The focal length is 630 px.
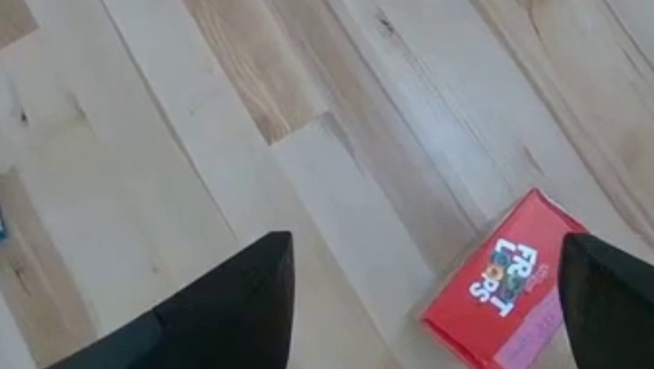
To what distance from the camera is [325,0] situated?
40.6cm

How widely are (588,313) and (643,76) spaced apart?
0.338 meters

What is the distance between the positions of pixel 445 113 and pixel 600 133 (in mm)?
96

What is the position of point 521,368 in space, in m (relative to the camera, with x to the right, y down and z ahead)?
(0.074, 0.070, 0.237)

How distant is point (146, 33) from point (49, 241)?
144 millimetres

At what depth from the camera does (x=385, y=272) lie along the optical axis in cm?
37.3

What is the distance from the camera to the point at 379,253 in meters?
0.375

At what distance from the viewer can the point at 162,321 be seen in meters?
0.074

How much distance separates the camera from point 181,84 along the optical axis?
0.406m

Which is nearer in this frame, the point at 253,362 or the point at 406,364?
the point at 253,362

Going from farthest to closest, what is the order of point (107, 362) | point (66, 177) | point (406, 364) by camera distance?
point (66, 177)
point (406, 364)
point (107, 362)

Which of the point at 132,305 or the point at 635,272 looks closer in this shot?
the point at 635,272

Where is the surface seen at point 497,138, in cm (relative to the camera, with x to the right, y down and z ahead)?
(10.5, -2.8, 37.9)

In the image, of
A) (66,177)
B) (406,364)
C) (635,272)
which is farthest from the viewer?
(66,177)

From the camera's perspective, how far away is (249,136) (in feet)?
1.298

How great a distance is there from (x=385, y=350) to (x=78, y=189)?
213mm

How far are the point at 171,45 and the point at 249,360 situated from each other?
36.0cm

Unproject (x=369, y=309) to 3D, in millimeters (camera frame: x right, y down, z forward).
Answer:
(26, 73, 371)

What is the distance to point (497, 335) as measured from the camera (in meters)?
0.240

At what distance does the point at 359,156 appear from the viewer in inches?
15.20

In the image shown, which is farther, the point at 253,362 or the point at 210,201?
the point at 210,201

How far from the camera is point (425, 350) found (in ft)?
1.192

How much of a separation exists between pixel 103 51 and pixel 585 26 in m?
0.312
